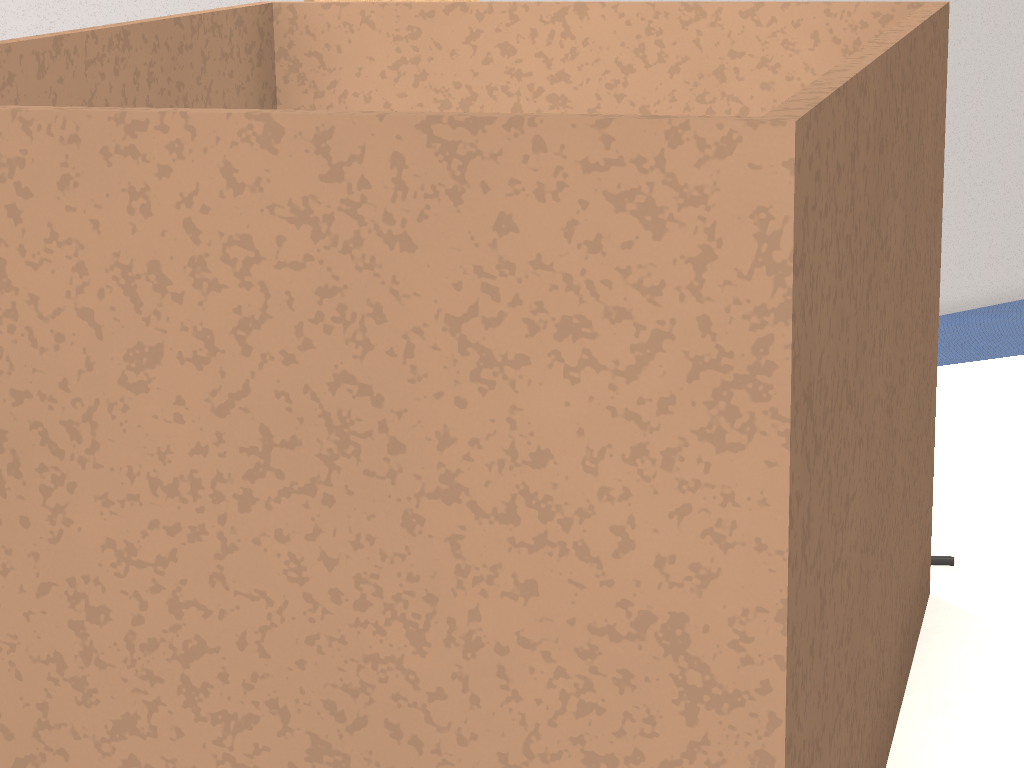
The z-distance from the camera to the spot at pixel column 409, row 708 is 423 mm.
Checking the spot at pixel column 283, row 669 against the spot at pixel column 894, row 732, the farther from the camera turns out to be the spot at pixel column 894, row 732.
The spot at pixel column 436, row 537 is at a depth of 412 mm.
From the viewpoint of this photo, the spot at pixel column 561, row 344 is 396 mm away.
In camera coordinates, the spot at pixel column 998, row 191 has a depth of 5605 mm.
The picture puts the spot at pixel column 445, row 207 at a depth of 396 mm.
The actual distance between the spot at pixel column 445, row 207 and the spot at pixel column 894, row 732 is close to 324 mm.
